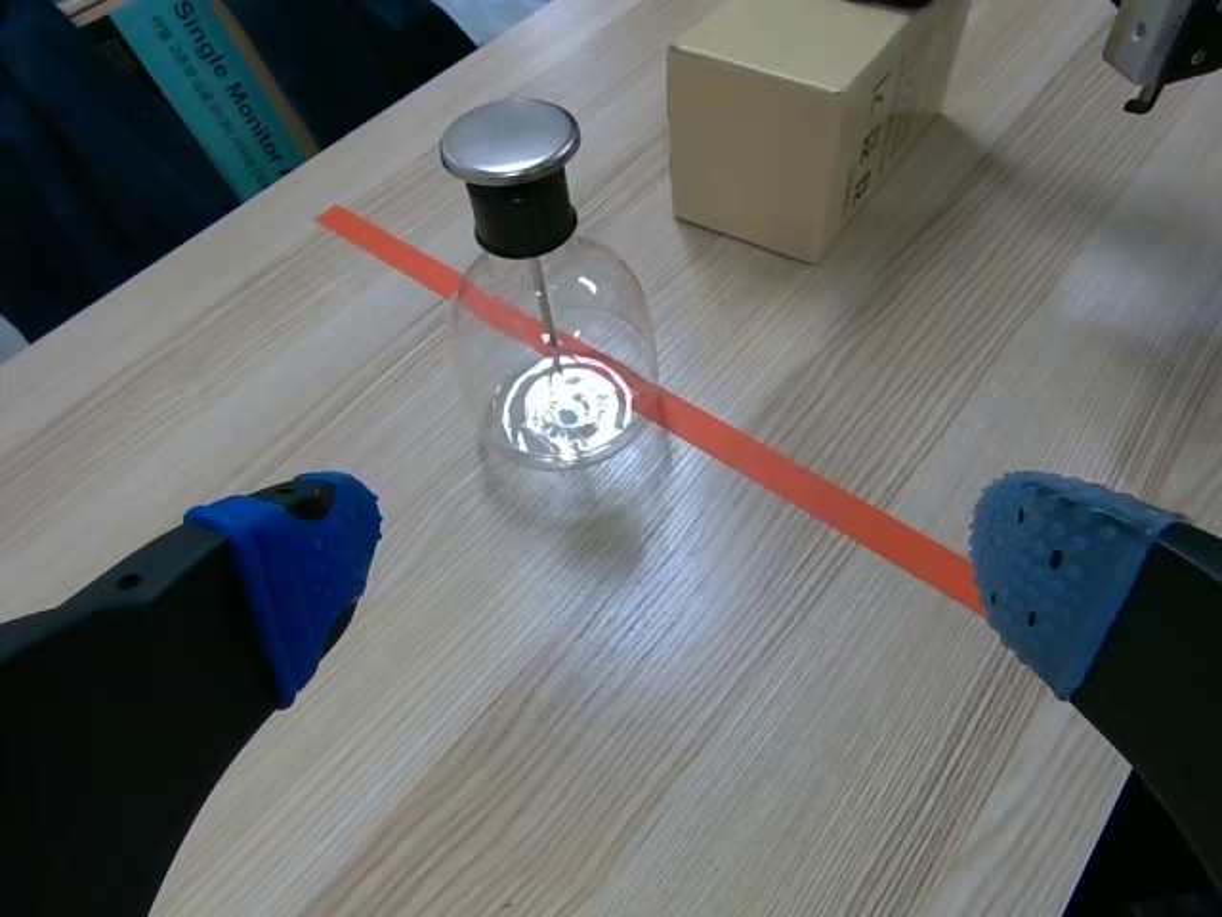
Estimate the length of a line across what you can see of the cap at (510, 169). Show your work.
True span ≈ 5.4 cm
Opposite edges: (510, 100), (510, 256)
Apparent span = 256 - 100 = 156 px
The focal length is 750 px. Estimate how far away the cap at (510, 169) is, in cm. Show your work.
Depth = focal length × true span / apparent span = 750 × 5.4 / 156 = 26.0 cm
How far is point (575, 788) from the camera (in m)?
0.286
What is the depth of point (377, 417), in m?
0.398
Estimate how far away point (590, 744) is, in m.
0.294
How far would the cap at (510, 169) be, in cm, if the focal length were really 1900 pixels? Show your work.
Depth = focal length × true span / apparent span = 1900 × 5.4 / 156 = 65.8 cm
